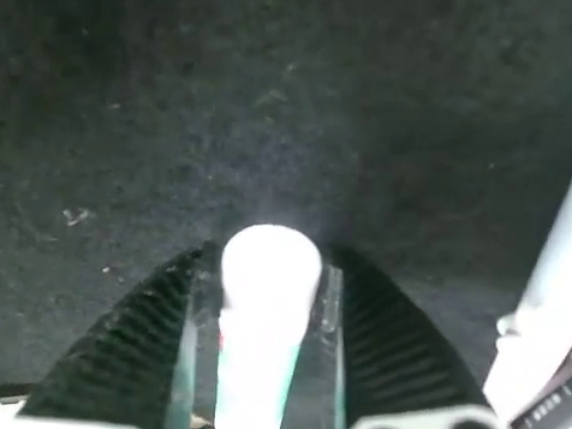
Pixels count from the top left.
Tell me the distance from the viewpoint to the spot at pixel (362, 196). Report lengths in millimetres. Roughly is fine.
98 mm
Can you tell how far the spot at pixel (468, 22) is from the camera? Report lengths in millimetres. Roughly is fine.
71 mm
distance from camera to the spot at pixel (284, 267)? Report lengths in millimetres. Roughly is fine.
113 mm
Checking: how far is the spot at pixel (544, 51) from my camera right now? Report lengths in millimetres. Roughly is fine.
72 mm
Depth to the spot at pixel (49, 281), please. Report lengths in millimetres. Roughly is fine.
142 mm
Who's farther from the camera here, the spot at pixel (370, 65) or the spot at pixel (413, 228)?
the spot at pixel (413, 228)
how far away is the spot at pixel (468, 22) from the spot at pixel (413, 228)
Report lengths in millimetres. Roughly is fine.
42 mm
